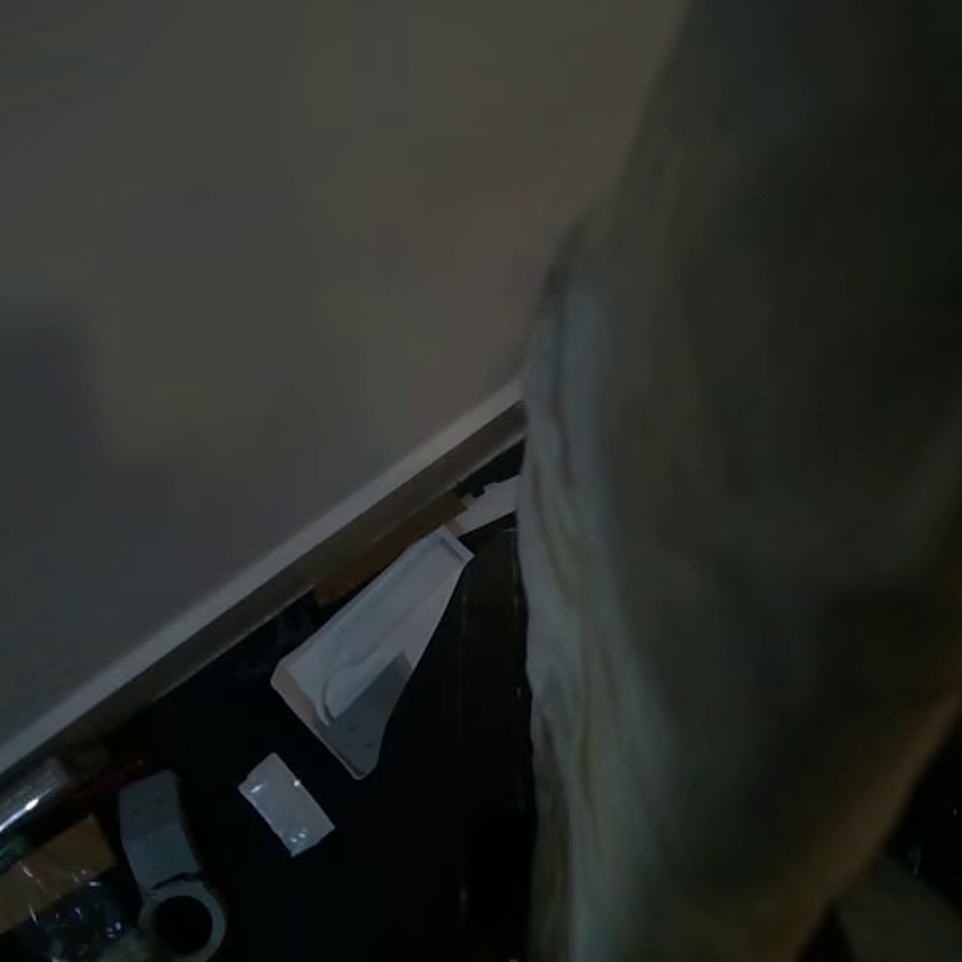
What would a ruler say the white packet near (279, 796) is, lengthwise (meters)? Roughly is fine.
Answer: 0.07m
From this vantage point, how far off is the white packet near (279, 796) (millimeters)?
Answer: 593mm
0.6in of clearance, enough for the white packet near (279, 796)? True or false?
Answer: False
